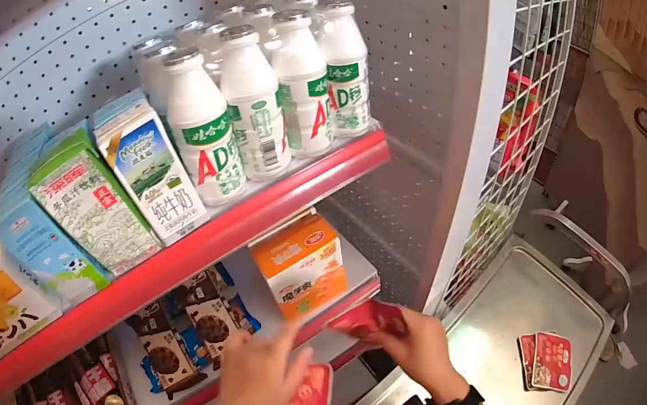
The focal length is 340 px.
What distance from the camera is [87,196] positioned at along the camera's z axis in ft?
0.692

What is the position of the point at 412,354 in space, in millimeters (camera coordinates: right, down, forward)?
(104, 167, 348)

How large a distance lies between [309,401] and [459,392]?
171 millimetres

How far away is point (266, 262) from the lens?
0.471m

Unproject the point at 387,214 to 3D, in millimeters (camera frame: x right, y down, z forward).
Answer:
(132, 24, 698)

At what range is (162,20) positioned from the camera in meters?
0.408

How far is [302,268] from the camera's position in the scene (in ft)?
1.583

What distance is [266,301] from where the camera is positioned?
1.924ft

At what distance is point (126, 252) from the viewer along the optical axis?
0.258 meters

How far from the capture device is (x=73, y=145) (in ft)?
0.614

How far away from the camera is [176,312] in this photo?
0.567m

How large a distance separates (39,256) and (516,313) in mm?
882

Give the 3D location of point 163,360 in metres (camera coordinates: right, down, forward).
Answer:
(-0.253, 0.249, 0.459)

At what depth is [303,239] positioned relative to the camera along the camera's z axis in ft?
1.622
